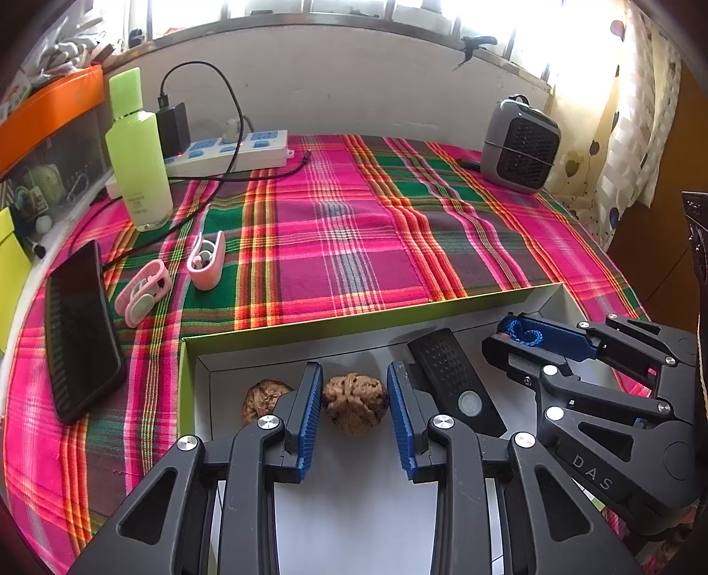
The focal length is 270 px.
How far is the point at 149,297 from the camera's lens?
0.14m

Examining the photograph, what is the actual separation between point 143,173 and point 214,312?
0.480 feet

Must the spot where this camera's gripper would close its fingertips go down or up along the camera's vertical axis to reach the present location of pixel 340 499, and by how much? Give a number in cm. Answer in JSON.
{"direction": "down", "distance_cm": 5.6}

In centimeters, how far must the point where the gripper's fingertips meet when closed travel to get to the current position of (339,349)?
1.5

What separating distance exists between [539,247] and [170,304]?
1.118 feet

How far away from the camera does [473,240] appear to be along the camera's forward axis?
23.1 centimetres

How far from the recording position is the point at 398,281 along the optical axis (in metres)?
0.18

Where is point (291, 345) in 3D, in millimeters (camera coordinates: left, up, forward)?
(30, -21, 126)

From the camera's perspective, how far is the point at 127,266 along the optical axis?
168 mm

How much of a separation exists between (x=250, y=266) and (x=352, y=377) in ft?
0.38

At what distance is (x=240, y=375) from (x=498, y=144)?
0.38 m

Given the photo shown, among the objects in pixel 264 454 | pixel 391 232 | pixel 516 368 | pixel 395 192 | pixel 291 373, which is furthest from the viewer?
pixel 395 192

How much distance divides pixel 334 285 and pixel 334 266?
18mm

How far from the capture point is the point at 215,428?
112 mm

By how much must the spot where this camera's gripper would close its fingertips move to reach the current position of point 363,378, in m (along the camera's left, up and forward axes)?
(-0.004, 0.003, -0.023)

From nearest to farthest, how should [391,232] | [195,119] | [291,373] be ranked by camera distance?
1. [291,373]
2. [391,232]
3. [195,119]

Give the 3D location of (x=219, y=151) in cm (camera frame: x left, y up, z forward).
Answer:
(15.7, 17.4, 25.5)

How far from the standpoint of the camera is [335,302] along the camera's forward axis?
6.66 inches

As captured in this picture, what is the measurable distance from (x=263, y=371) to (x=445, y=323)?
0.10 metres

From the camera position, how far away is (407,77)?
1.194 feet

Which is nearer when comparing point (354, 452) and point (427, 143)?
point (354, 452)

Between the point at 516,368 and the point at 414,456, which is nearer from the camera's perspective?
the point at 414,456

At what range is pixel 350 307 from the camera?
0.550ft

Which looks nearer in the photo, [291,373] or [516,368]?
[516,368]

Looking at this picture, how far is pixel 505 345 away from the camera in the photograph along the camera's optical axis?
127mm

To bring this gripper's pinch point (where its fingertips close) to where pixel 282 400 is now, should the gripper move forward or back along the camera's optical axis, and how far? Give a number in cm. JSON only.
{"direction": "back", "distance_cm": 3.9}

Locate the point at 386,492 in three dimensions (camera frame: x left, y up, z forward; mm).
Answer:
(-15, -90, 103)
